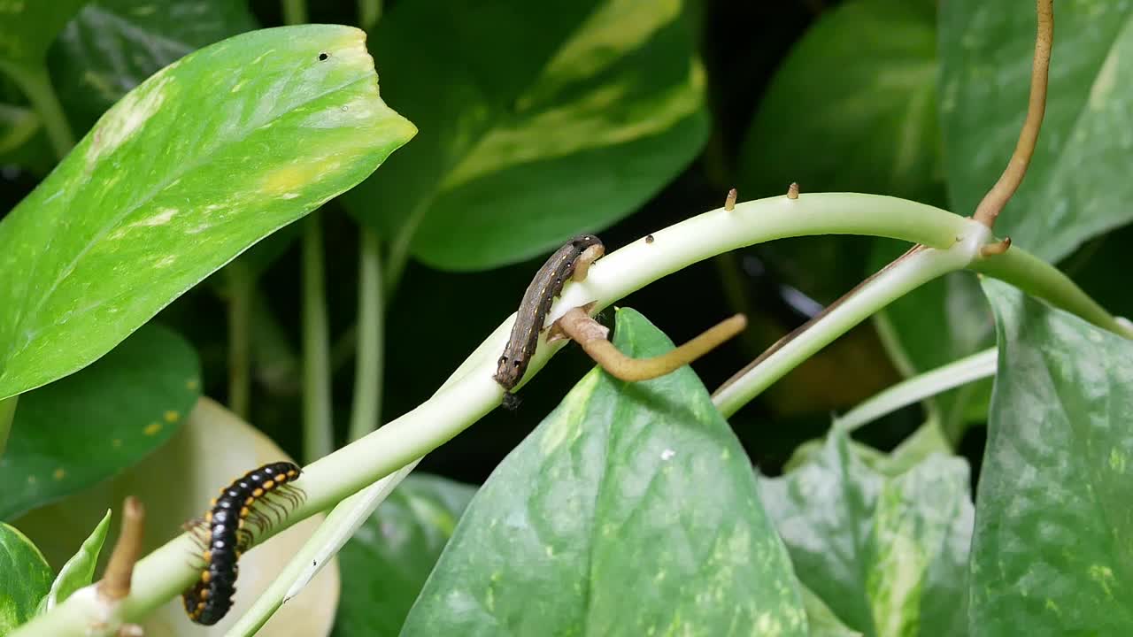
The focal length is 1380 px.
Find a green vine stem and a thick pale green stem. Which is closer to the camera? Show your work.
Green vine stem: pixel (481, 359), depth ≈ 21.2 cm
Thick pale green stem: pixel (853, 313), depth ≈ 23.4 cm
Compare the depths: 21.2 < 23.4
Closer to the camera: green vine stem
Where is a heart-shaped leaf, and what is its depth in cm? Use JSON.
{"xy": [616, 523], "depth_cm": 20.6}
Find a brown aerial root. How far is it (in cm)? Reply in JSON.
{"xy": [642, 366], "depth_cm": 19.6}
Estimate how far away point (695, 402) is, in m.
0.207
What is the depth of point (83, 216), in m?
0.237
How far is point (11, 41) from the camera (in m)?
0.300
